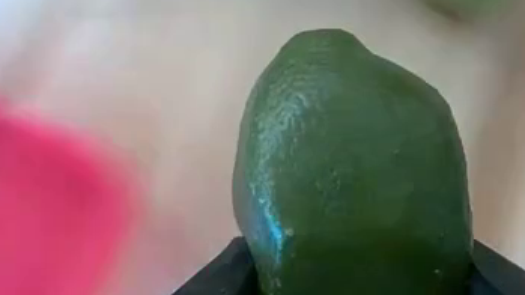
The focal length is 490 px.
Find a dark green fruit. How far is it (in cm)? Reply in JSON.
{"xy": [351, 196], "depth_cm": 8.1}
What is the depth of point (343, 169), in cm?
8.2
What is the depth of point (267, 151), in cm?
8.6
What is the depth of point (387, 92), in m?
0.086
